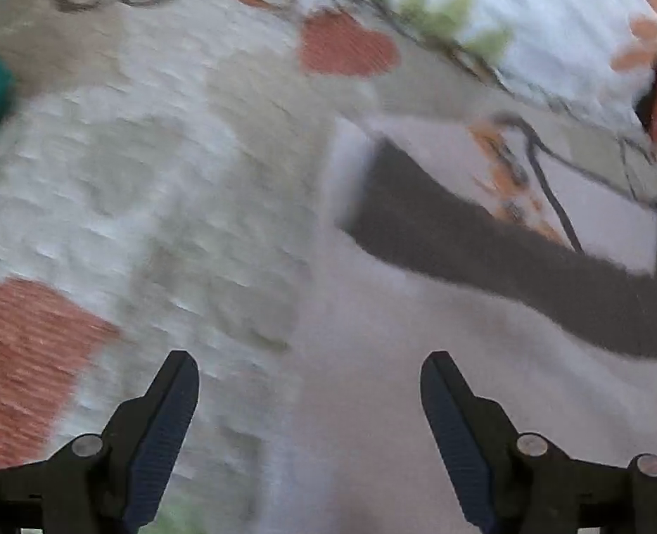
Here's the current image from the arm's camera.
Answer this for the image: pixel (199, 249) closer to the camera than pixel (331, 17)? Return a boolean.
True
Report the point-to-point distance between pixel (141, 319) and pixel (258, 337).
Somewhere around 0.053 m.
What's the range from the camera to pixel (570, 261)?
It's 0.264 m away.
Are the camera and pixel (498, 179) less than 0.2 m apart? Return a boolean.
False
